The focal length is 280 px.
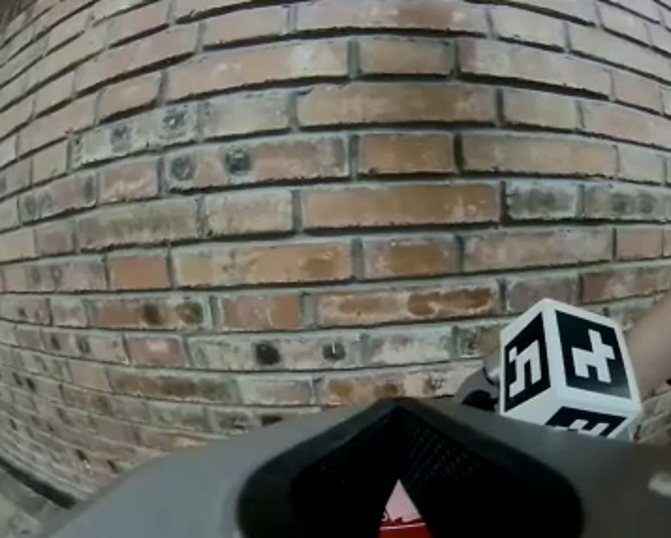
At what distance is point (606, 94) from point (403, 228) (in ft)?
1.155

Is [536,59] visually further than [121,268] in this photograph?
No

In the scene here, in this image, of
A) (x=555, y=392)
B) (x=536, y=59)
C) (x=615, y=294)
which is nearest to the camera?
(x=555, y=392)

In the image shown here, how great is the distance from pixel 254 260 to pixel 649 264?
1.894 feet

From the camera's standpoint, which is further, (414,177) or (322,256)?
(322,256)

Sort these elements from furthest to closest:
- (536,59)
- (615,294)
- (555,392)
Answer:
(615,294)
(536,59)
(555,392)

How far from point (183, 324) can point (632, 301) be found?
2.181 feet

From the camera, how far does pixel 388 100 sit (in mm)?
288

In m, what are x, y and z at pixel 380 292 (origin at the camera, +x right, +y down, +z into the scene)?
(0.053, 0.028, 0.333)

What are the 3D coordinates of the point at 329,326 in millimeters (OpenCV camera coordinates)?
(-8, 71, 349)

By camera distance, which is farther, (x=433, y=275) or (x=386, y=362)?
(x=386, y=362)

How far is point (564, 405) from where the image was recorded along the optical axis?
104mm

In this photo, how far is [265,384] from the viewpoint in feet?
1.239

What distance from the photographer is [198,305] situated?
1.196 ft

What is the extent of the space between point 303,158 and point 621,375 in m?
0.341

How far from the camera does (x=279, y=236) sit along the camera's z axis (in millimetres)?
336

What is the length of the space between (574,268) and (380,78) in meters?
0.347

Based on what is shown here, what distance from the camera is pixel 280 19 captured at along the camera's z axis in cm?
28.1

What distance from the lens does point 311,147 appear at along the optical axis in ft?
1.014

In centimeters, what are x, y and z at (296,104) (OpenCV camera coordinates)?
(-5.0, -18.7, 30.1)

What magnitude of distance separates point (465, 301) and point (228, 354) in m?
0.317

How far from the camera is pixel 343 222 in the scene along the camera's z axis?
1.054ft

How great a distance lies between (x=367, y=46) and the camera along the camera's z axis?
0.909ft
